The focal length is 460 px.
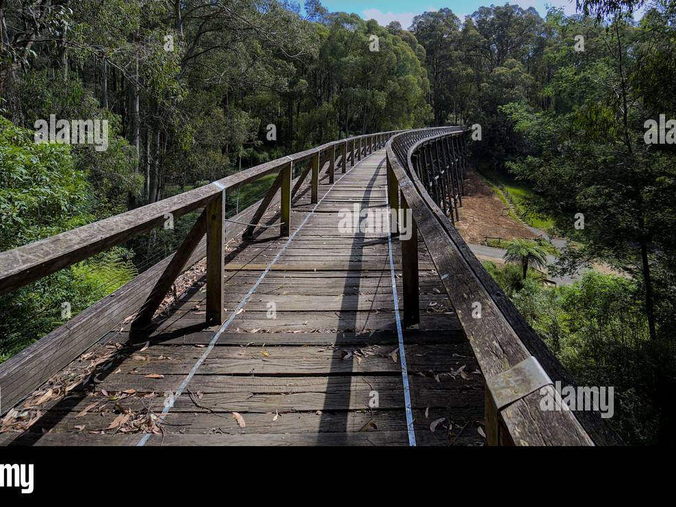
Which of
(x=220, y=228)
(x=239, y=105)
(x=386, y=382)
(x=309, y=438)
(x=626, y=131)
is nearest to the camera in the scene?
(x=309, y=438)

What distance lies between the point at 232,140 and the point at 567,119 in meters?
17.3

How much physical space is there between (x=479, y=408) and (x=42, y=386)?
2144mm

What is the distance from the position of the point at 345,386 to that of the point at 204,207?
1501mm

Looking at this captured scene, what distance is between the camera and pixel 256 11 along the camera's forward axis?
19328 millimetres

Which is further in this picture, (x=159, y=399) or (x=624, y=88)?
(x=624, y=88)

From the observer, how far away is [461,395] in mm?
2168

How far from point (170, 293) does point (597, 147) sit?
31.7 ft

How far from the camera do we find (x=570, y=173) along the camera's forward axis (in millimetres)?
10916

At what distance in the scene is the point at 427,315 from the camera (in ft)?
10.5

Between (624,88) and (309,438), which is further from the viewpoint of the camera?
(624,88)

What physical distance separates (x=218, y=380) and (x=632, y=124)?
10.5 meters

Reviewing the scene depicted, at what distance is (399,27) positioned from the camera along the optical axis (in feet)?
168

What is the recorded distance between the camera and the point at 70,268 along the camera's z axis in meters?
8.67

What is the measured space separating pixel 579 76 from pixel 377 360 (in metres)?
11.9

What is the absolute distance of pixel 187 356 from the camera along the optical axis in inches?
107

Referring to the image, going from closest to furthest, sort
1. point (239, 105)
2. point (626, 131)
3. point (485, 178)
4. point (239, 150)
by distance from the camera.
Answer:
1. point (626, 131)
2. point (239, 150)
3. point (239, 105)
4. point (485, 178)

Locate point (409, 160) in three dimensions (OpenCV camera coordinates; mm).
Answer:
(1399, -1802, 8735)

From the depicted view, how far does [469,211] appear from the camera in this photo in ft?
97.0

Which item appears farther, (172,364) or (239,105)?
(239,105)

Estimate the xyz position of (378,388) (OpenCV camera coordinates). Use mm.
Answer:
(208, 686, 2307)

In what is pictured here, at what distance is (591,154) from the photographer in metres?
10.2

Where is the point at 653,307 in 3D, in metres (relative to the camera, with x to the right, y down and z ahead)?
(6.90, 1.18, 9.41)
